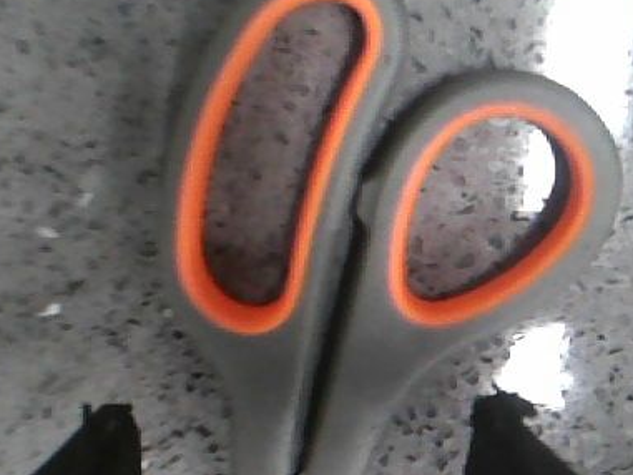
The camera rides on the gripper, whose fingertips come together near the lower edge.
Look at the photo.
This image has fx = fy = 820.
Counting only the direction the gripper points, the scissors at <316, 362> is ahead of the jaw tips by 4 cm.
